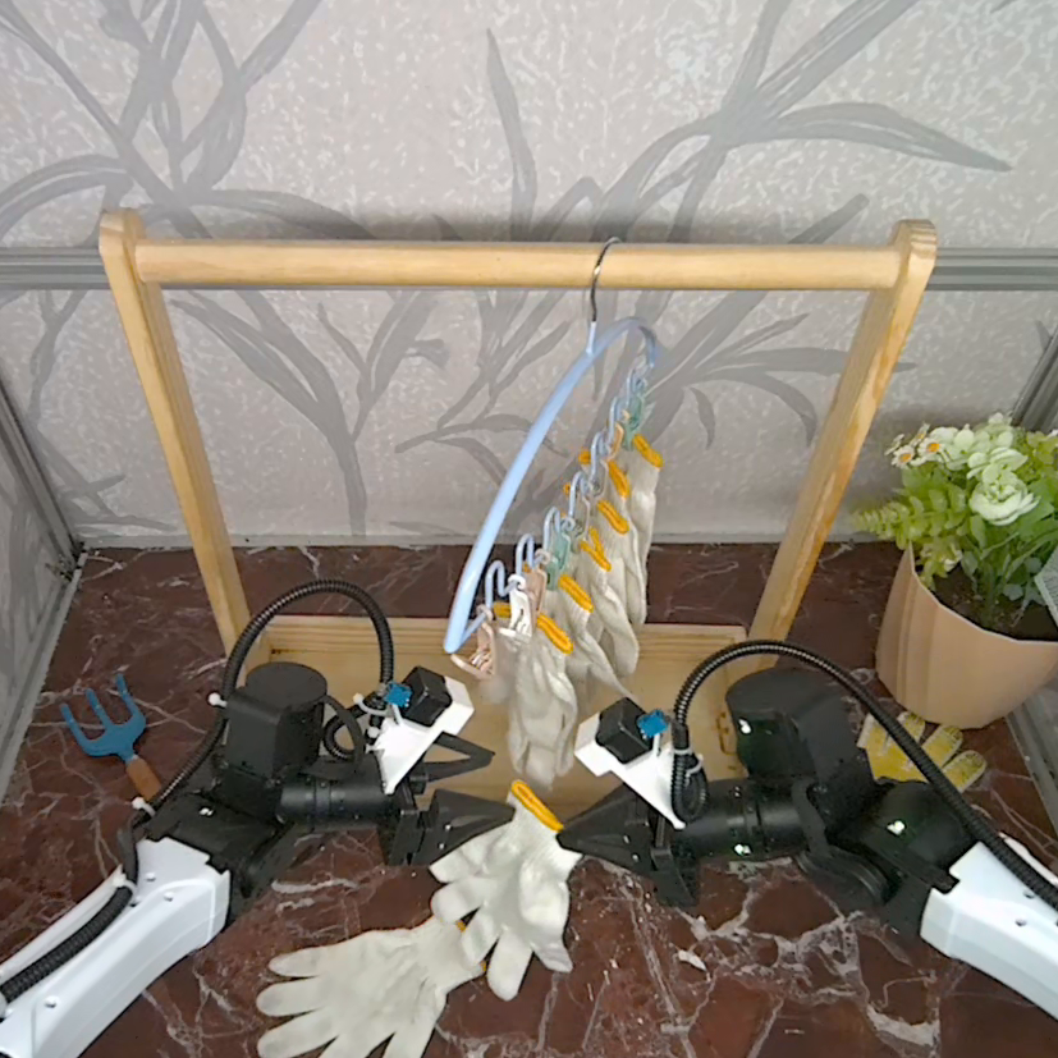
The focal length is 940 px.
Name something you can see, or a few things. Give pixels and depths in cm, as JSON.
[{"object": "potted white flower plant", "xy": [966, 635], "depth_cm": 90.9}]
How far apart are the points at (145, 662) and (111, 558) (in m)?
0.178
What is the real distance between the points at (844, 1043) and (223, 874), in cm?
59.2
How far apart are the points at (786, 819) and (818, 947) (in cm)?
35.4
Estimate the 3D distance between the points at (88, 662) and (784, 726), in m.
0.840
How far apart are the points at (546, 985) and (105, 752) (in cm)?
53.3
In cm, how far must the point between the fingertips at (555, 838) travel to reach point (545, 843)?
1.3
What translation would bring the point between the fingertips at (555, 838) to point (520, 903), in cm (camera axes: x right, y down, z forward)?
-2.5, 6.0, 3.6
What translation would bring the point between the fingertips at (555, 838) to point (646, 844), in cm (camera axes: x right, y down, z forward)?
5.9, -0.7, -5.3
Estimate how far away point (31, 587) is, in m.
1.203
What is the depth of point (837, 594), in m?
1.185
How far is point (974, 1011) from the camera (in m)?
0.862
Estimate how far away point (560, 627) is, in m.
0.729
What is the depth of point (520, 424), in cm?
113.8
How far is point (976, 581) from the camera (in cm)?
98.0
